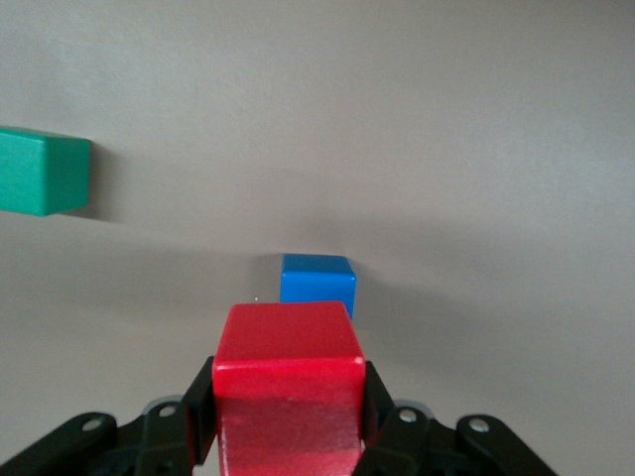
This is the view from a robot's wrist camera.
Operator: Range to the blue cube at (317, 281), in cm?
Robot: Roughly 25.5cm.
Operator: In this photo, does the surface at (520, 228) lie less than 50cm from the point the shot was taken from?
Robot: Yes.
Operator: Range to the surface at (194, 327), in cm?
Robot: Roughly 30.7cm.
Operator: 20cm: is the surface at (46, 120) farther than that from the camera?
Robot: Yes.
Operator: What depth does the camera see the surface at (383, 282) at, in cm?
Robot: Roughly 30.7cm.
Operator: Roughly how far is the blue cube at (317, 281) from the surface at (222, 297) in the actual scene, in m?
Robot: Roughly 0.091m.
